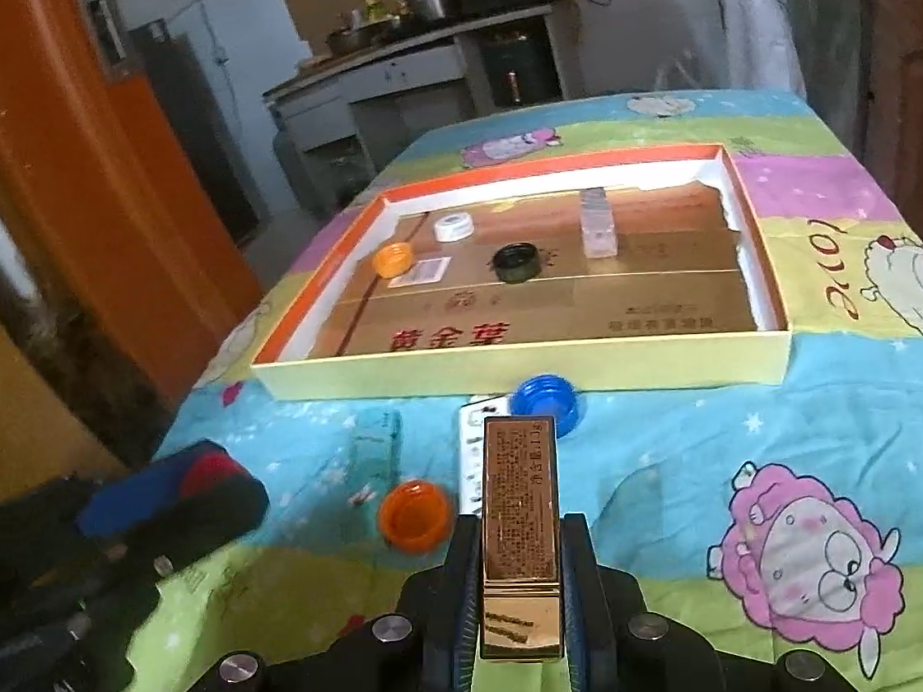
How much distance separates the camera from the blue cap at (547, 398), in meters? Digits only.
0.23
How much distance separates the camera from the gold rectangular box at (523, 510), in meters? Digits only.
0.12
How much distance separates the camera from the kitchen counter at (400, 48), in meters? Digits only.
1.42
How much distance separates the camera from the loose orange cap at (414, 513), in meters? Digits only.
0.21
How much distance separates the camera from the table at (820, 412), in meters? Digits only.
0.20
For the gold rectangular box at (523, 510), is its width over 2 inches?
no
